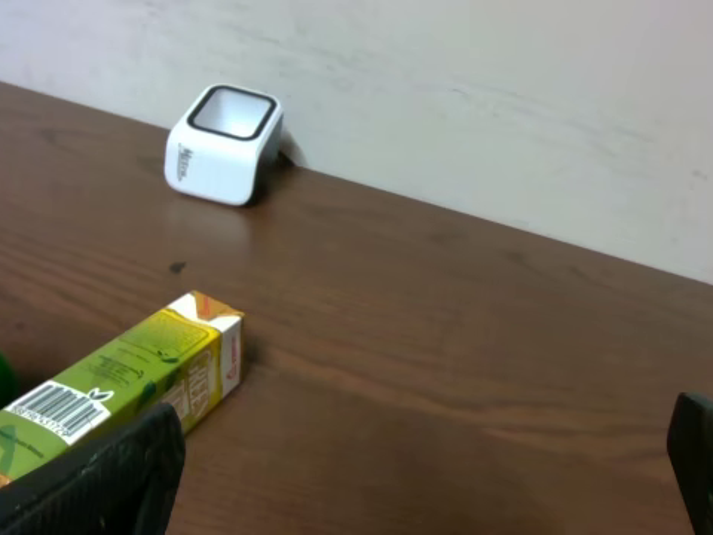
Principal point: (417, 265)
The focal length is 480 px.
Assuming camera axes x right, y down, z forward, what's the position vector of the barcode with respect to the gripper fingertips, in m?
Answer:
[-0.146, 0.023, 0.099]
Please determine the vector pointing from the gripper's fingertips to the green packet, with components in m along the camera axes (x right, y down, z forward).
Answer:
[-0.118, 0.012, 0.134]
